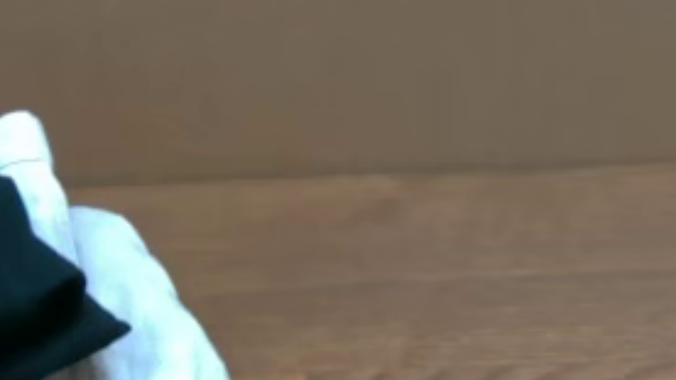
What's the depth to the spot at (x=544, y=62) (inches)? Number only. 22.7
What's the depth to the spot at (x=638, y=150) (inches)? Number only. 23.4
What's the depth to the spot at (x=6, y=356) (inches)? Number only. 11.6
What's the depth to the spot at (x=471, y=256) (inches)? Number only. 19.4
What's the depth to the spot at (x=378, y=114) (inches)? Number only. 24.3
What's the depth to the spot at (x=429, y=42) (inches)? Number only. 23.0
